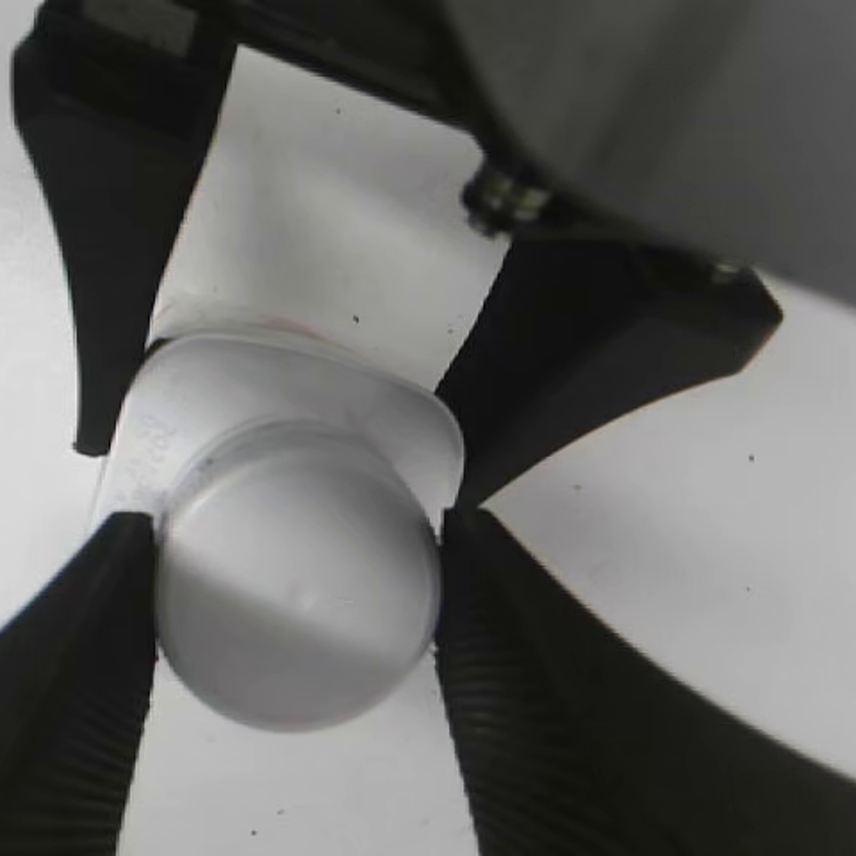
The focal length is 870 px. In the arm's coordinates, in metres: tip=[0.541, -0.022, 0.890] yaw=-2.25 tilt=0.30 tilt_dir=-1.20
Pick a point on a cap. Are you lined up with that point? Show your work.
Cap: at (296, 589)
Where the gripper would land: (300, 578)
Offset right in the image ≈ -0.001 m
Offset up in the image ≈ 0.000 m
Image right, in the arm's axes = (cos(yaw), sin(yaw)) = (cos(-2.25), sin(-2.25)) = (-0.628, -0.778)
Image up, in the arm's axes = (-sin(yaw), cos(yaw)) = (0.778, -0.628)
Move = offset right · image right + offset up · image up = -0.001 · (-0.628, -0.778) + 0.000 · (0.778, -0.628) = (0.001, 0.001) m
Target = tip + move = (0.541, -0.022) + (0.001, 0.001) = (0.542, -0.021) m
Distance to move = √(0.001² + 0.001²) = 0.001 m
Lined up (within 0.02 m)? 0.001 < 0.02, so yes
